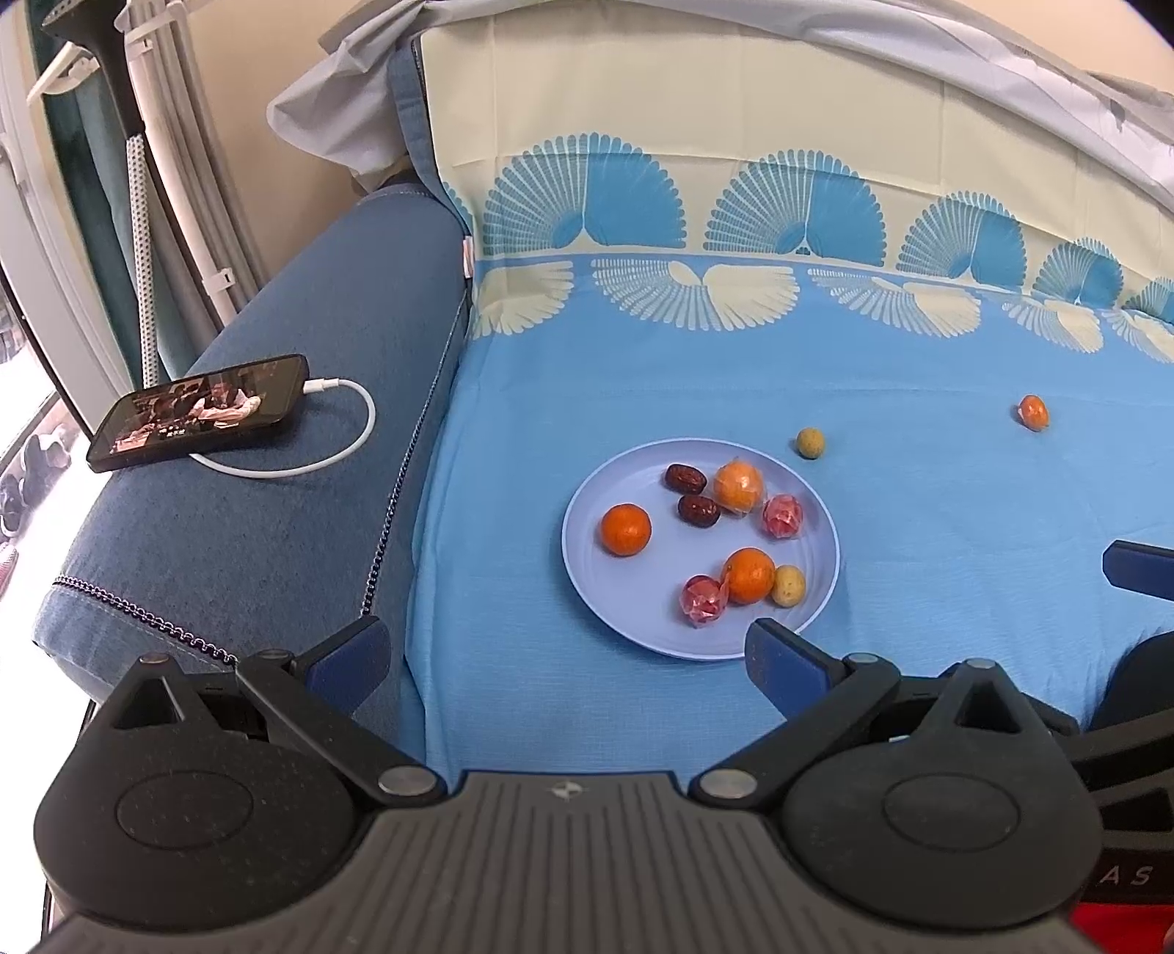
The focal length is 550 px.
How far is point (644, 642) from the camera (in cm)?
31.3
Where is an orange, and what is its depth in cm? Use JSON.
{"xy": [625, 528], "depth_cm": 37.6}
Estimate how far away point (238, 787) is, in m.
0.051
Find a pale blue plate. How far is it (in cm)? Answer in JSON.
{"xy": [633, 594], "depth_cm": 36.2}
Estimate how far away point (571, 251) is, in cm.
65.9
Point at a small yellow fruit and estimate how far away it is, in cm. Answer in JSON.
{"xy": [789, 591], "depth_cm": 33.2}
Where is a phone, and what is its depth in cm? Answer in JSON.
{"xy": [238, 405], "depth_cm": 28.0}
